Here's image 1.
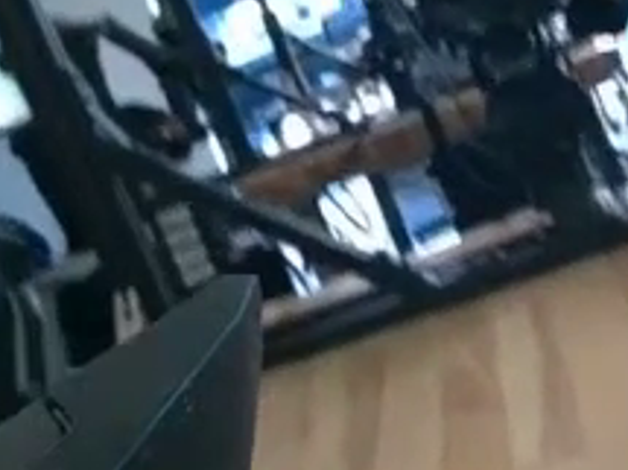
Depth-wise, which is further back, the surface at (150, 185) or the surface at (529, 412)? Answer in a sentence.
Measured from the camera, the farther of the surface at (150, 185) and the surface at (529, 412) is the surface at (150, 185).
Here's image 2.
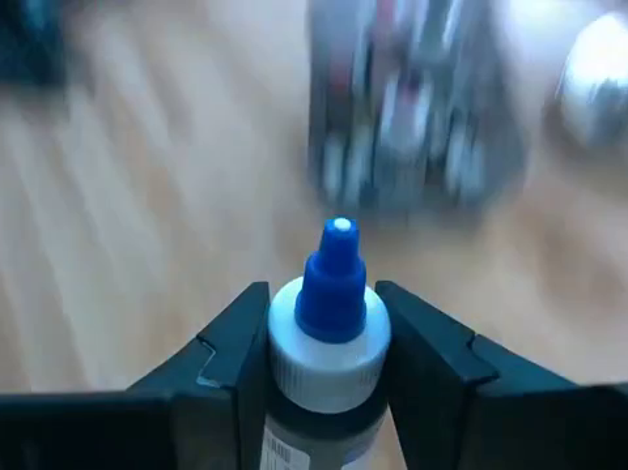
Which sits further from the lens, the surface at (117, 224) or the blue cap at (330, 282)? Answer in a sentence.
Between the surface at (117, 224) and the blue cap at (330, 282), the one that lies farther from the camera is the surface at (117, 224).
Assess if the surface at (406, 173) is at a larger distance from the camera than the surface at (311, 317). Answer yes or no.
Yes
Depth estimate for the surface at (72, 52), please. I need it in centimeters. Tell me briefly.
The surface at (72, 52) lies at roughly 43.5cm from the camera.
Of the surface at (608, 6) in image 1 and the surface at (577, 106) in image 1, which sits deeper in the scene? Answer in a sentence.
Out of the surface at (608, 6) in image 1 and the surface at (577, 106) in image 1, the one further from the camera is the surface at (577, 106) in image 1.
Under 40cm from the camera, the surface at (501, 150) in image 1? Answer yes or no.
No
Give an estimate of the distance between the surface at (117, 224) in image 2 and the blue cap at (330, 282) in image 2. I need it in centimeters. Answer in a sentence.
The surface at (117, 224) in image 2 and the blue cap at (330, 282) in image 2 are 31.8cm apart.
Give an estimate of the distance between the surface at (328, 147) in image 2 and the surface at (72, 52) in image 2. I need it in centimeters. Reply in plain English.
Straight-line distance, the surface at (328, 147) in image 2 to the surface at (72, 52) in image 2: 31.1cm.
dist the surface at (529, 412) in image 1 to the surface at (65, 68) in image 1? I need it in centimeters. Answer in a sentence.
From the surface at (529, 412) in image 1 to the surface at (65, 68) in image 1 it is 47.7cm.
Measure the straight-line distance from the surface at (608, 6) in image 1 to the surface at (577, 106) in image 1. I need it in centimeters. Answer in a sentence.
In the real scene, the surface at (608, 6) in image 1 and the surface at (577, 106) in image 1 are separated by 13.6cm, point to point.
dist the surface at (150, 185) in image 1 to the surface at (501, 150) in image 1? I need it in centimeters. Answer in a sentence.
The distance of the surface at (150, 185) in image 1 from the surface at (501, 150) in image 1 is about 29.8cm.
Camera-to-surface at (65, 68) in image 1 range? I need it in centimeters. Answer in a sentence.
The range from the camera to the surface at (65, 68) in image 1 is 80.5cm.
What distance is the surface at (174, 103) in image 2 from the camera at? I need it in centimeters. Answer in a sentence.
From the lens, the surface at (174, 103) in image 2 is about 39.1cm away.
